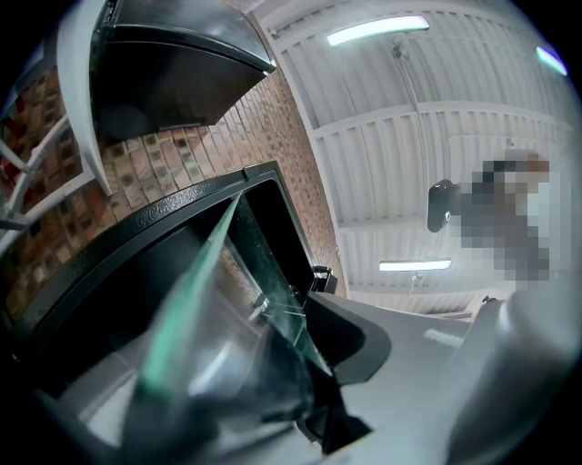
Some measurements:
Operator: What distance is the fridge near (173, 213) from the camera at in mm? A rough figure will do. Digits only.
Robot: 122
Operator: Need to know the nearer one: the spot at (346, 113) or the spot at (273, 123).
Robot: spot at (273, 123)
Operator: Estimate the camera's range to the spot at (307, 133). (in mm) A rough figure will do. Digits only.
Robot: 1420
